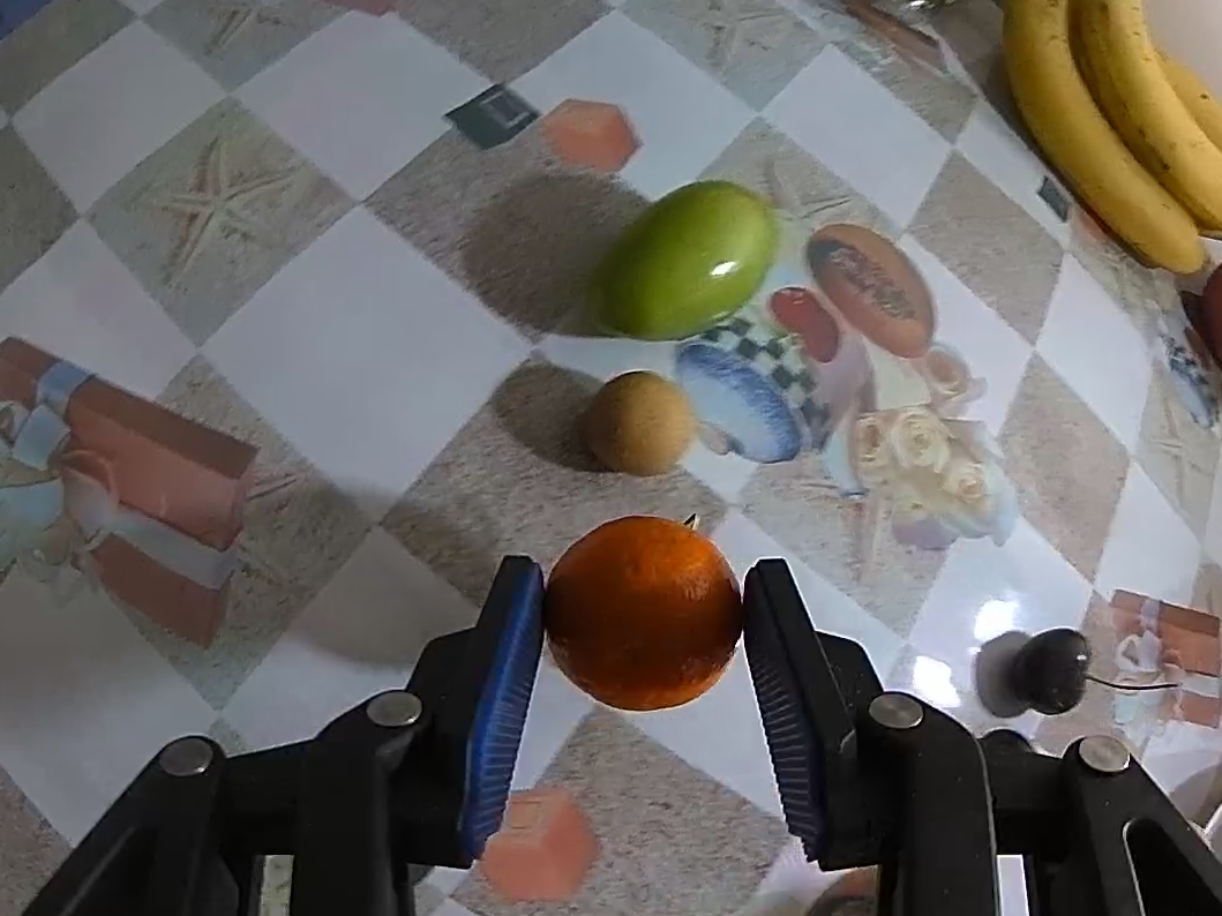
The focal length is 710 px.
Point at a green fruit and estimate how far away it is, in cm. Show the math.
Pixel: (688, 261)
Edge pixels: (640, 215), (732, 316)
Apparent span = sqrt((732 - 640)^2 + (316 - 215)^2) = 137 px
Real span: about 3.4 cm
Distance from the camera = focal length * real span / apparent span = 710 * 3.4 / 137 = 17.6 cm
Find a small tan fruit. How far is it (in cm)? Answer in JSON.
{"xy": [642, 422], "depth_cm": 16.2}
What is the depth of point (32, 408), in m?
0.137
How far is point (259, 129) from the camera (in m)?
0.183
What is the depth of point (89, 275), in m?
0.153
